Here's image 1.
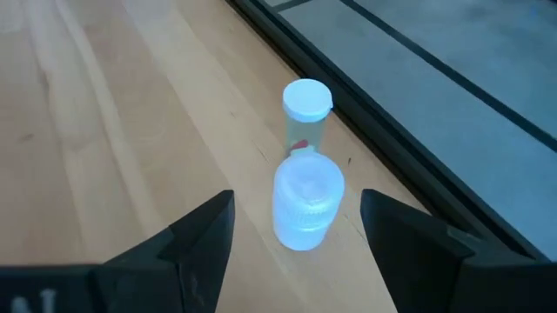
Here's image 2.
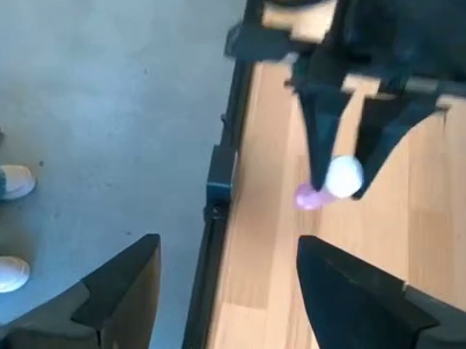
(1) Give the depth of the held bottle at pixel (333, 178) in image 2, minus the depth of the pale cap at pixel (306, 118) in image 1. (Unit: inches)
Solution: 4.0 inches
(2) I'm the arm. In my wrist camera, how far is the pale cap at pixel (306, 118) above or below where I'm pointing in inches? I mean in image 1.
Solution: 0.9 inches up
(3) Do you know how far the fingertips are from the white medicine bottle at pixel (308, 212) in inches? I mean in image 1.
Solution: approximately 0.6 inches
